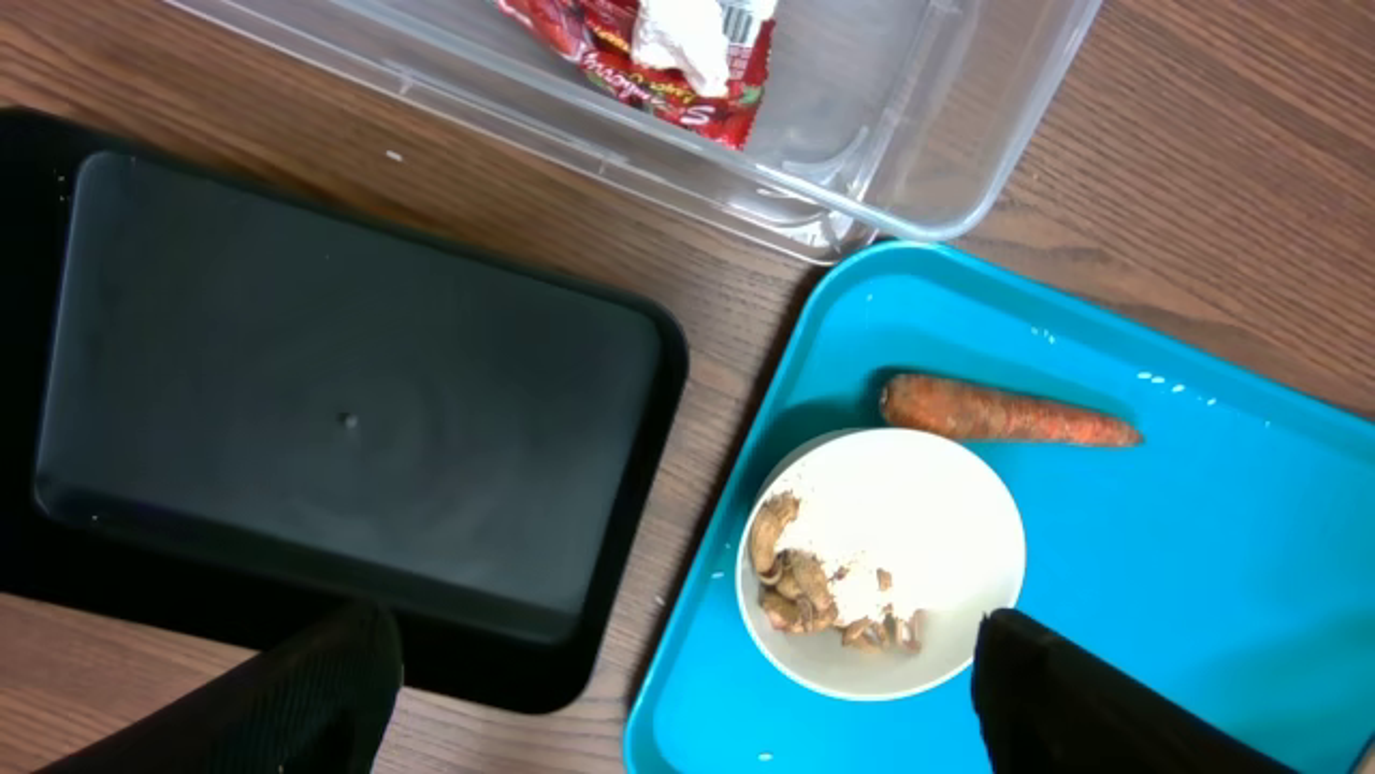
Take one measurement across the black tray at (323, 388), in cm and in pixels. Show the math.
True size ≈ 18.7 cm
Opposite edges: (222, 640), (351, 220)
Size in the image = √((351 - 222)² + (640 - 220)²) = 439 px
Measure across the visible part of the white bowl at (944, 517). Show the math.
True size ≈ 11.8 cm
Opposite edges: (737, 564), (1025, 564)
Size in the image = 1025 - 737 = 288 px
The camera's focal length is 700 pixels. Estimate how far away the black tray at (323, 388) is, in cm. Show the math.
Depth = focal length × true size / size in the image = 700 × 18.7 / 439 = 29.8 cm
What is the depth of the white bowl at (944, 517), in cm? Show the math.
Depth = focal length × true size / size in the image = 700 × 11.8 / 288 = 28.7 cm
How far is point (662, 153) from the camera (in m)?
0.289
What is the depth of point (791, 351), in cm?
30.1
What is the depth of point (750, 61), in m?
0.259
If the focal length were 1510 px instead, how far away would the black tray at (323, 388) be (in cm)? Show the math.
Depth = focal length × true size / size in the image = 1510 × 18.7 / 439 = 64.3 cm
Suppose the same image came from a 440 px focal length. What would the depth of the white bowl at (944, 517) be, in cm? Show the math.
Depth = focal length × true size / size in the image = 440 × 11.8 / 288 = 18.0 cm
